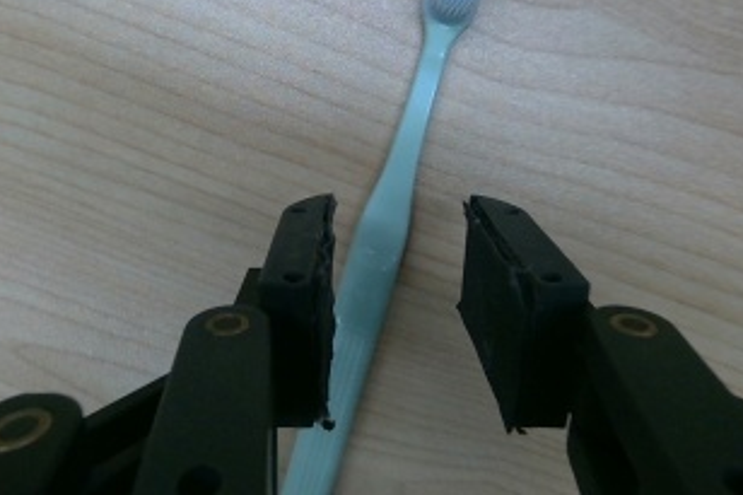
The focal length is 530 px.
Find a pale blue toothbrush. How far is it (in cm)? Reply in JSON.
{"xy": [413, 134], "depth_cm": 12.6}
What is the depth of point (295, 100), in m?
0.13
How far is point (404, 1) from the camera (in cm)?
12.3
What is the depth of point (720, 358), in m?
0.14
